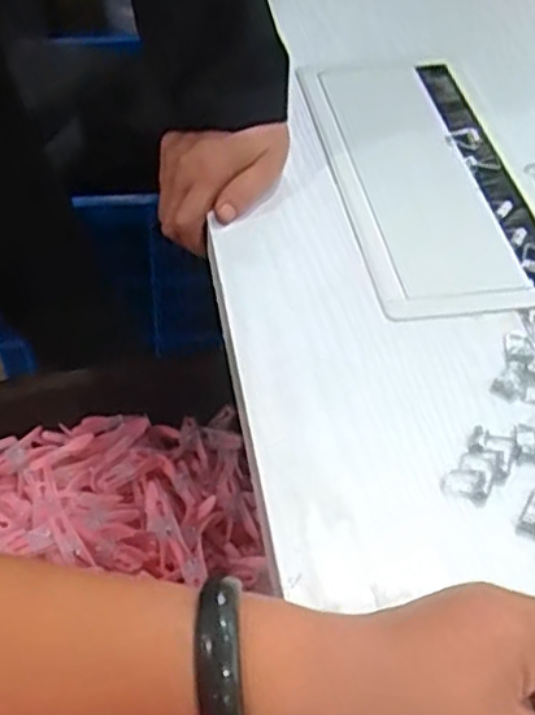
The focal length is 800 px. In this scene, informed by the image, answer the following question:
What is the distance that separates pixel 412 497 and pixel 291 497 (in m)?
0.060

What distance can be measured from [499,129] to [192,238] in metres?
0.243

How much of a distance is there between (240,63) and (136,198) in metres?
0.550

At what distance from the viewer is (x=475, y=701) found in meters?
0.275

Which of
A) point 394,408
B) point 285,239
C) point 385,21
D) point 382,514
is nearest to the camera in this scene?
point 382,514

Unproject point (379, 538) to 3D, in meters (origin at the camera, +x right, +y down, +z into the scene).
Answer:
(0.054, 0.088, 0.386)

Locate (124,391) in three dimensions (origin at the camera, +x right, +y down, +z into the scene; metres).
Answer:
(-0.163, 0.040, 0.892)

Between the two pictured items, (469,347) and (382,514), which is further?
(469,347)

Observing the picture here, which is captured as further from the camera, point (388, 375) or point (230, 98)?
point (230, 98)

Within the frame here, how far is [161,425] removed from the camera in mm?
911

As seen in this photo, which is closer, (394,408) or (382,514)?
(382,514)

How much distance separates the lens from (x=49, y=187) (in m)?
0.932

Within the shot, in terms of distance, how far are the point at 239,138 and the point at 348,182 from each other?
85 millimetres

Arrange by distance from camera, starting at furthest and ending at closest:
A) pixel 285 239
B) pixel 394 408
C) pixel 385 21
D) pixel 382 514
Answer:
pixel 385 21 → pixel 285 239 → pixel 394 408 → pixel 382 514

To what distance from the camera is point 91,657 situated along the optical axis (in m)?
0.273

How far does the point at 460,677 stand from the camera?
276 mm

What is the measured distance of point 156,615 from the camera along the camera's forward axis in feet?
0.932

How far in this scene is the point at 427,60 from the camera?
69.7 cm

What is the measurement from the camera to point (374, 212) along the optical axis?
56.7 cm

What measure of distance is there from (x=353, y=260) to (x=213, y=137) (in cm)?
13.0

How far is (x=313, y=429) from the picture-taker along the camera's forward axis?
430mm

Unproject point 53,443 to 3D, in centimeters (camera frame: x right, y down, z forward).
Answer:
(-24.2, 9.7, 87.5)

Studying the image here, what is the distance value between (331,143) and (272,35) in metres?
0.094
